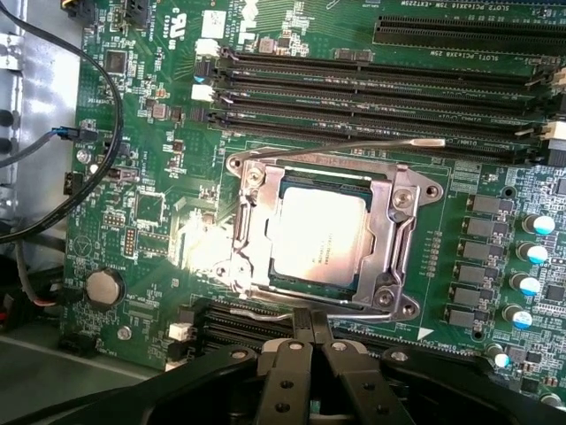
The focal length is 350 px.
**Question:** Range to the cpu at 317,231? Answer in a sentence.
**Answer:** The range from the camera to the cpu at 317,231 is 16.2 cm.

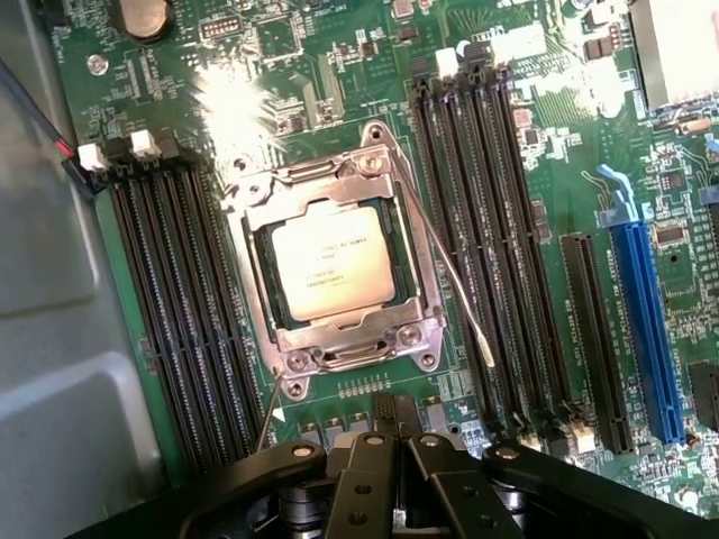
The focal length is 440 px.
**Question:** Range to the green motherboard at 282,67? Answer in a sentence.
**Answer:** The range from the camera to the green motherboard at 282,67 is 17.6 cm.

